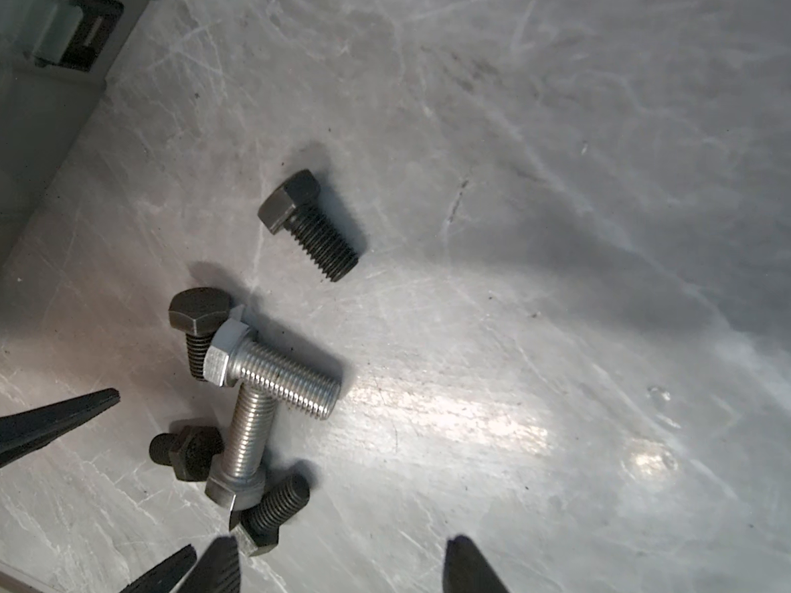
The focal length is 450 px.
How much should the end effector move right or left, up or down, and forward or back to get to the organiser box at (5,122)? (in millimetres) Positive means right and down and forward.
[-117, -69, 109]
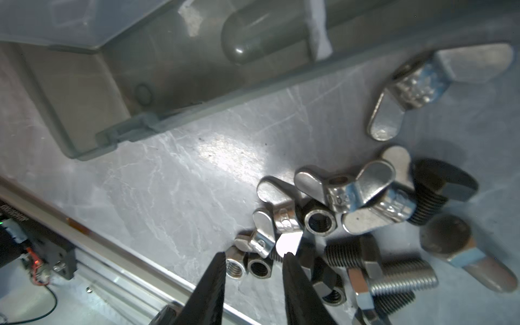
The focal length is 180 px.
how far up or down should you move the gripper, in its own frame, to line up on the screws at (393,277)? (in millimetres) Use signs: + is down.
29
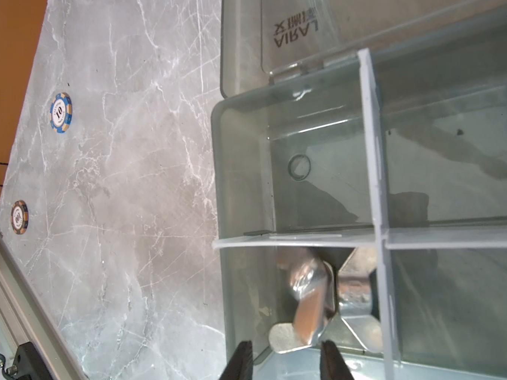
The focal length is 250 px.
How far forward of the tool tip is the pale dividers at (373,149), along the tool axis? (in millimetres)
22
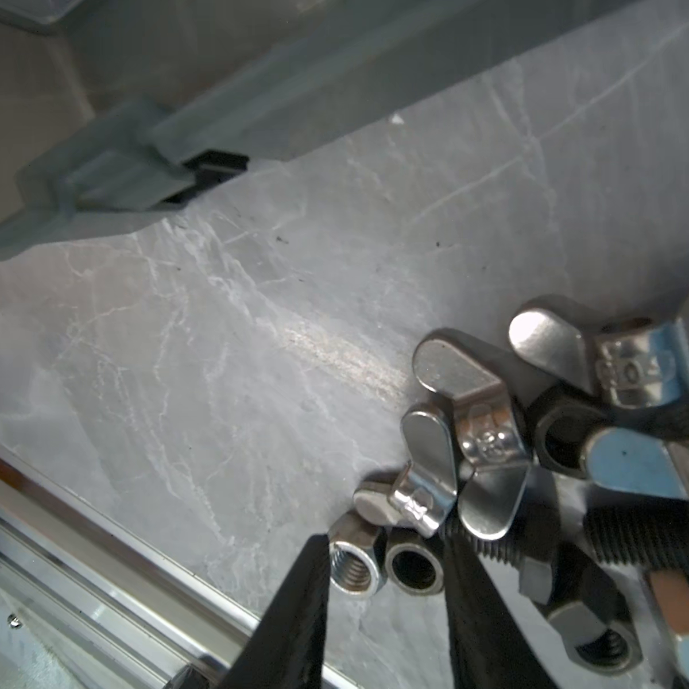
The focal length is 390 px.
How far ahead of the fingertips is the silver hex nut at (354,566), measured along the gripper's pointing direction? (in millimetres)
27
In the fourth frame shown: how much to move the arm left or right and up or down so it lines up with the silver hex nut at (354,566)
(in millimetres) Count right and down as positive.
[-10, 44]
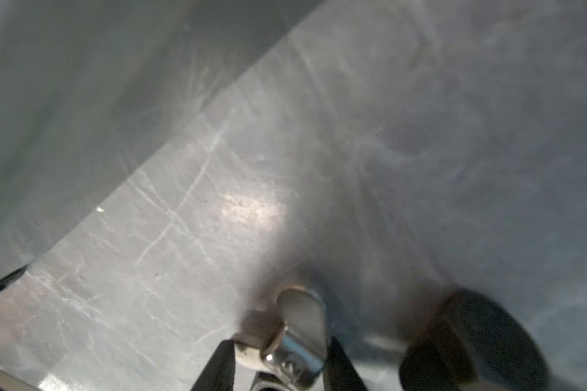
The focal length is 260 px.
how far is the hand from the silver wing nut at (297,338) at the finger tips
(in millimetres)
16
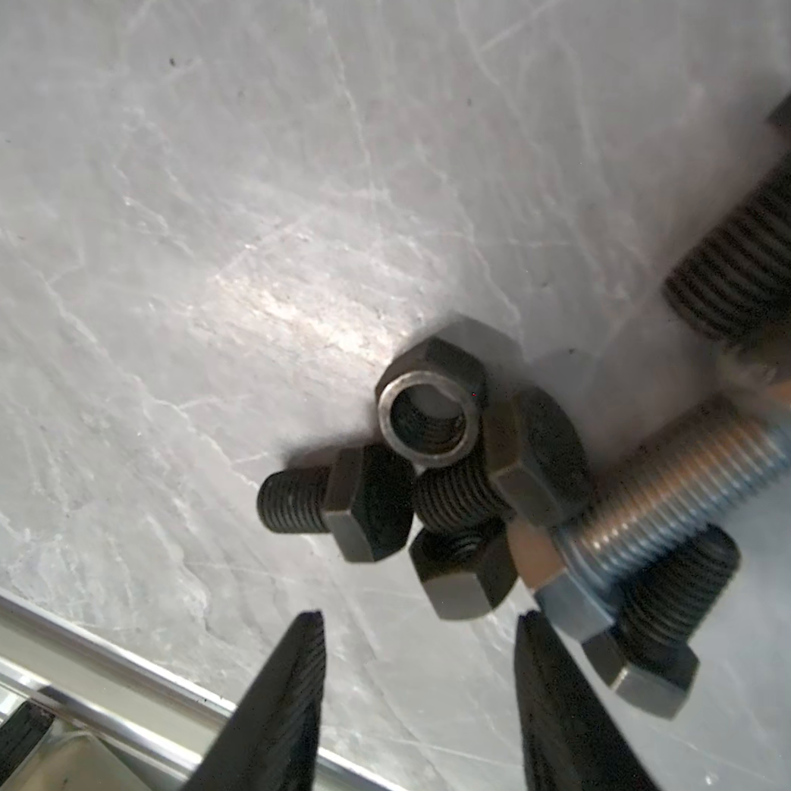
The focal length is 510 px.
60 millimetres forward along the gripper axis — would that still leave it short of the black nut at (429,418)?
nope
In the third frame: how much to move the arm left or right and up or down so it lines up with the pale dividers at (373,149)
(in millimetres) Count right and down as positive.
[30, -67]
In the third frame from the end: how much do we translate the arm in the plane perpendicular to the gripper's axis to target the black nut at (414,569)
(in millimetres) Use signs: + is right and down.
[10, 38]
